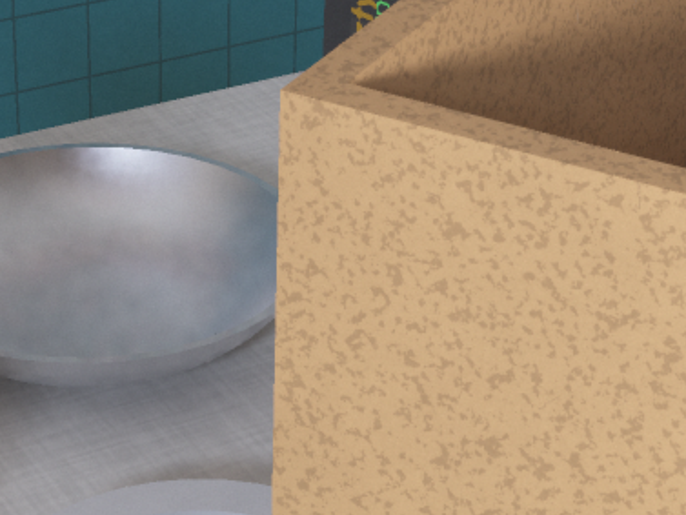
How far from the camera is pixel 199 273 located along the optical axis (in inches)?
28.43

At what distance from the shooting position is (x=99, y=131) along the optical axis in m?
0.817

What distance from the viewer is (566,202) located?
0.323 metres

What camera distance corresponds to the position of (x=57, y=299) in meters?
0.708

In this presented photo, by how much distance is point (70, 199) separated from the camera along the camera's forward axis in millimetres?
742

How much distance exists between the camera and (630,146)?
1.551 ft

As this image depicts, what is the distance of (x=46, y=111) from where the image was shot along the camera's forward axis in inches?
43.00

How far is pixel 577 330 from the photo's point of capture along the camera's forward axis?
33.2 cm

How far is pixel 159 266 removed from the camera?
0.728 meters
